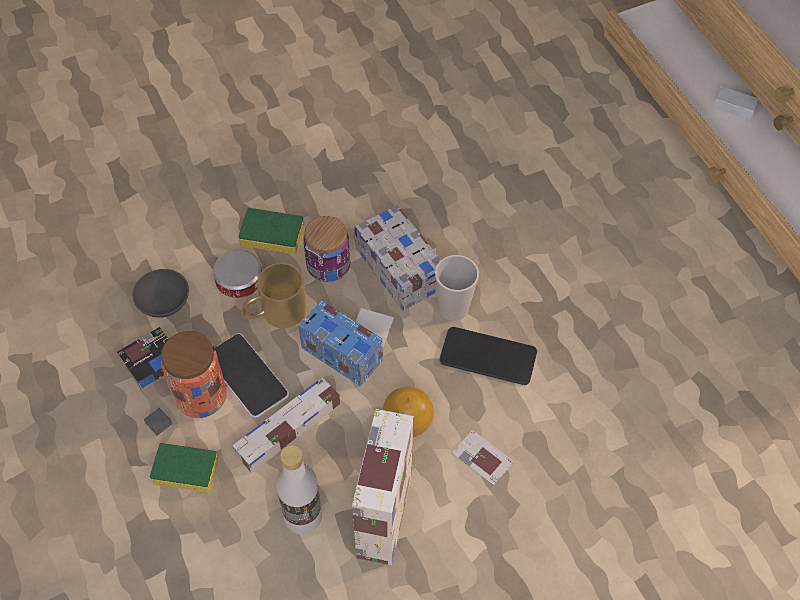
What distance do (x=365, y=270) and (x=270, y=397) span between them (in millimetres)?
302

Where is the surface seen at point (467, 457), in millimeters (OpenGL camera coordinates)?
(109, -255, -1741)

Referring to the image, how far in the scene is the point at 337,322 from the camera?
5.865 feet

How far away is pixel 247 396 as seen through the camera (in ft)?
5.869

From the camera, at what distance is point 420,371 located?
182.5 cm

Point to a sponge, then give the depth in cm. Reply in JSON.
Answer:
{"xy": [184, 467], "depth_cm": 169.8}

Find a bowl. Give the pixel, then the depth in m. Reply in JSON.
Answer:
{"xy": [160, 293], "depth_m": 1.901}

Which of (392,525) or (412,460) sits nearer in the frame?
(392,525)

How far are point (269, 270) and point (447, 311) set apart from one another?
1.028 ft

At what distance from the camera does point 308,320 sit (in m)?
1.789

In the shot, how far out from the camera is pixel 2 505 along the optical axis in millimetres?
1693

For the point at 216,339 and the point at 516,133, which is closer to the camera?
the point at 216,339

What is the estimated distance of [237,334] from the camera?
1.852m

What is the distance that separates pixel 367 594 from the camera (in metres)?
1.621

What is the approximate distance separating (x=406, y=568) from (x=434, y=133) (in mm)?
873

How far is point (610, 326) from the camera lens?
187.5 cm

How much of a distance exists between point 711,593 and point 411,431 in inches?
20.70

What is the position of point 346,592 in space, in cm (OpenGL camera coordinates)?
(-8.1, -44.2, -162.3)

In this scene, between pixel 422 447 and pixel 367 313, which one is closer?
pixel 422 447
